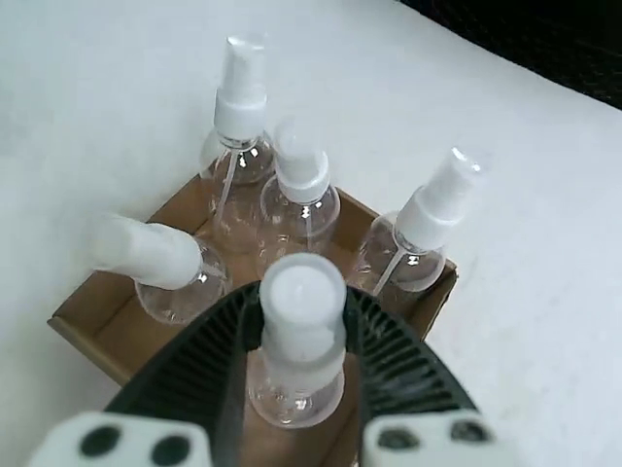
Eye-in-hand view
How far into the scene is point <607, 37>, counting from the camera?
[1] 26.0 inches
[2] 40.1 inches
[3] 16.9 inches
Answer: [3]
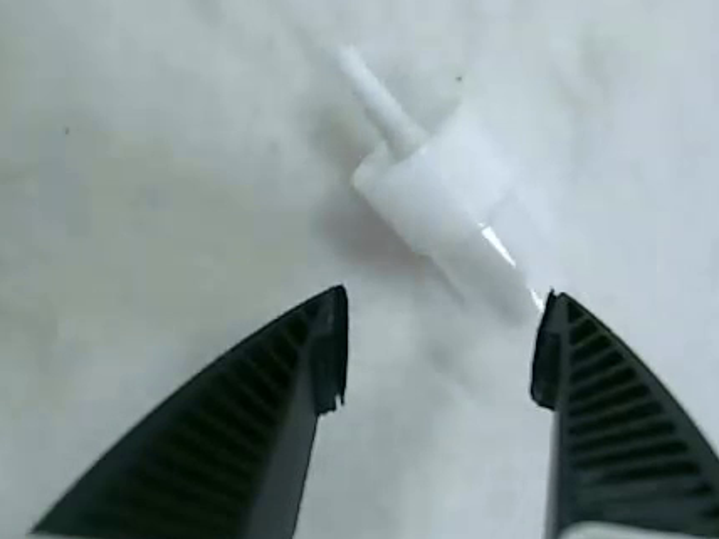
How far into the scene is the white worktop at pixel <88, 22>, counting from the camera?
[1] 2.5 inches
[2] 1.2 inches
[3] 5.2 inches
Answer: [3]
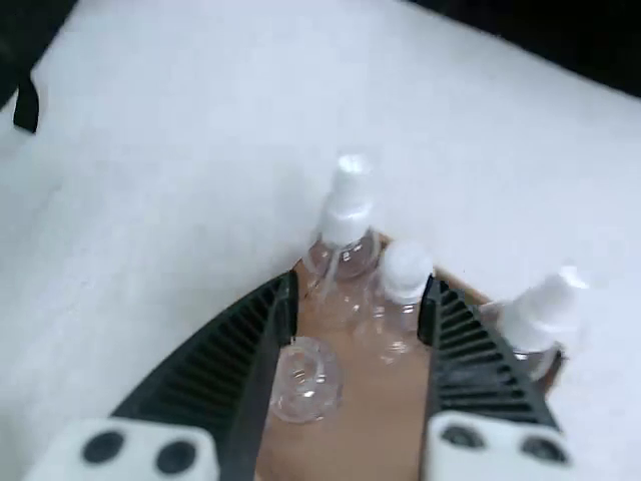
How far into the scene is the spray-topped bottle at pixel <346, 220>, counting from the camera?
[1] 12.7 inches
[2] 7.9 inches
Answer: [2]
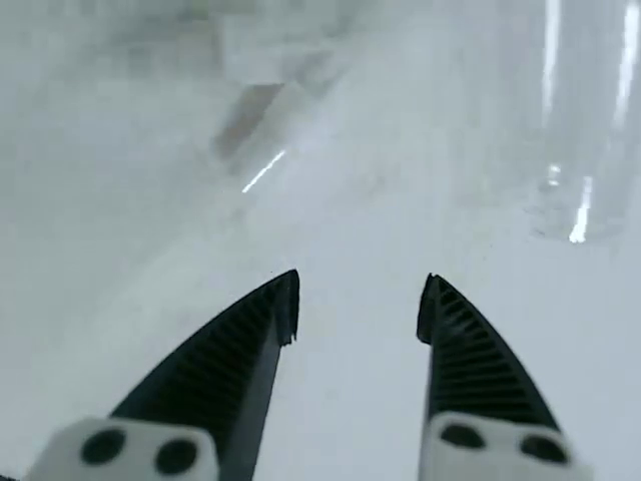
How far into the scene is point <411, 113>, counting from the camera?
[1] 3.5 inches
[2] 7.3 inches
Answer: [2]
